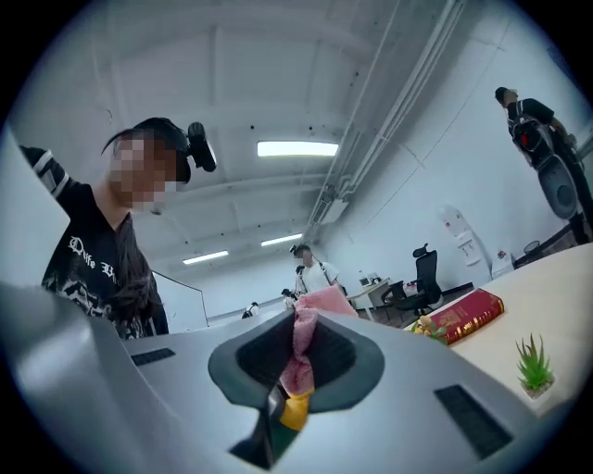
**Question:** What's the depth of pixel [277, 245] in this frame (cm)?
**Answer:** 529.9 centimeters.

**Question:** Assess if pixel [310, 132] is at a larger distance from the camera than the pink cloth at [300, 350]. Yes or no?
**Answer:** Yes.

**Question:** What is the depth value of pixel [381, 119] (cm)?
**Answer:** About 192.9 centimeters.

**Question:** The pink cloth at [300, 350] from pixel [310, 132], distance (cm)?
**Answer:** ~326.5 centimeters

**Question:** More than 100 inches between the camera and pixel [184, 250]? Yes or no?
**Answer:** Yes.

